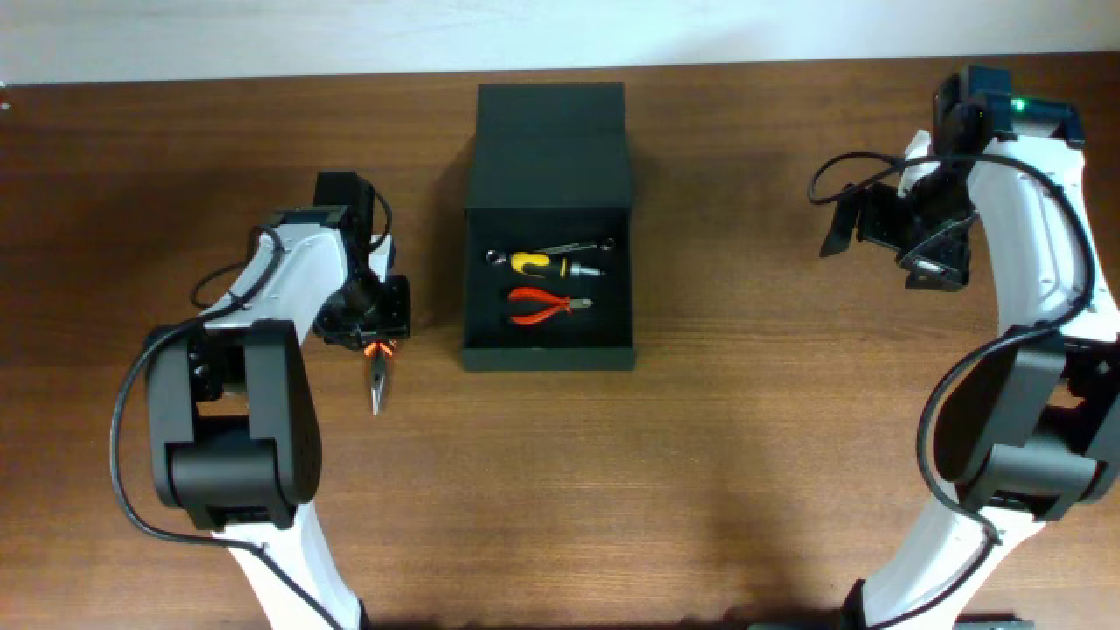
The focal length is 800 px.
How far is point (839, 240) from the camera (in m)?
0.783
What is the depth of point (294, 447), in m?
0.514
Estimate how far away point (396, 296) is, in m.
0.874
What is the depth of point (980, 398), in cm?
51.3
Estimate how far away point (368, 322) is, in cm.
85.1
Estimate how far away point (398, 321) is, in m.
0.862
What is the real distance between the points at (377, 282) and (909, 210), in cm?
52.5
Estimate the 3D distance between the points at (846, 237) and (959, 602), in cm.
34.4
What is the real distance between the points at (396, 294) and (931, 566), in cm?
57.4
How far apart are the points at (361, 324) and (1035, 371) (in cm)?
61.9
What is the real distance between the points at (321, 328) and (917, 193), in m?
0.611
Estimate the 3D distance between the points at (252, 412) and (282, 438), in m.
0.025
